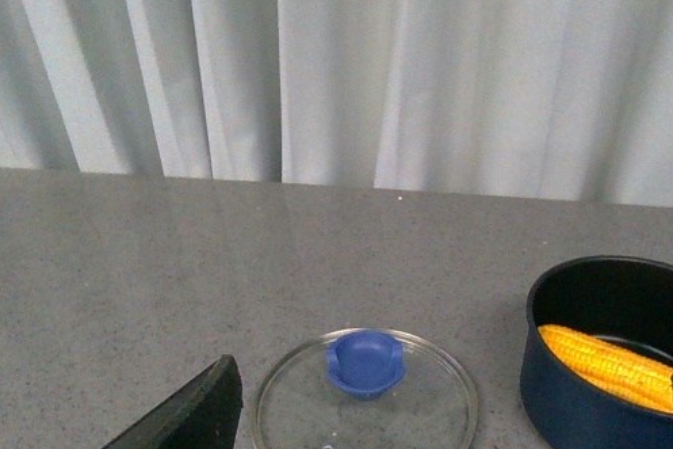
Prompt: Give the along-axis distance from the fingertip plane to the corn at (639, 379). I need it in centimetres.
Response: Around 19.9 centimetres to go.

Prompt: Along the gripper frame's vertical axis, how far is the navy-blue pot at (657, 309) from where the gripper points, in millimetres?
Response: It's 184 millimetres down in the gripper's frame.

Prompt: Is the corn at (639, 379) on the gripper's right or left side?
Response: It's right for the corn at (639, 379).

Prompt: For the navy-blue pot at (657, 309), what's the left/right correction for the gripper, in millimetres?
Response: Approximately 202 millimetres to the right.

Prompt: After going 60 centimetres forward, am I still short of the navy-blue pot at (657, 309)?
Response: Nope

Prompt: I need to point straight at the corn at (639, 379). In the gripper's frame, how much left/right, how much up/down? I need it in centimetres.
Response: Move 15.2 centimetres to the right and 17.9 centimetres down.

